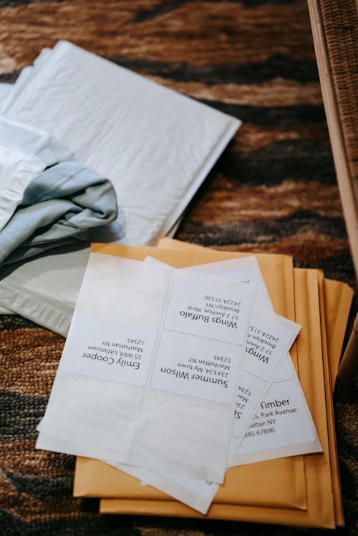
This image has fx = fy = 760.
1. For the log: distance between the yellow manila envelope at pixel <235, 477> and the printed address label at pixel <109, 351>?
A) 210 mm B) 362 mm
A)
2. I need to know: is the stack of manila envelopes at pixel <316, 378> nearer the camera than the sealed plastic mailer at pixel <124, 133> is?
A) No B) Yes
B)
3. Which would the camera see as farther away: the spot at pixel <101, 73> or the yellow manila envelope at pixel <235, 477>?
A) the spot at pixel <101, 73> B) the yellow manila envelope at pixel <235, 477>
A)
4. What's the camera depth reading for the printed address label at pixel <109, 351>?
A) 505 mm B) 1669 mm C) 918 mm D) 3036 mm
C)
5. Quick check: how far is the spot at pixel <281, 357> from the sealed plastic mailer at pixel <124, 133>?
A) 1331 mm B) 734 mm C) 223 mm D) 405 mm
D)
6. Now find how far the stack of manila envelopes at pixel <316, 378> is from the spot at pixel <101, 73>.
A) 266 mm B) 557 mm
B)
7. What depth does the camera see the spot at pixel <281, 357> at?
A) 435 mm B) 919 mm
B)
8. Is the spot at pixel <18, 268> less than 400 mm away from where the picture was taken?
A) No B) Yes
A)
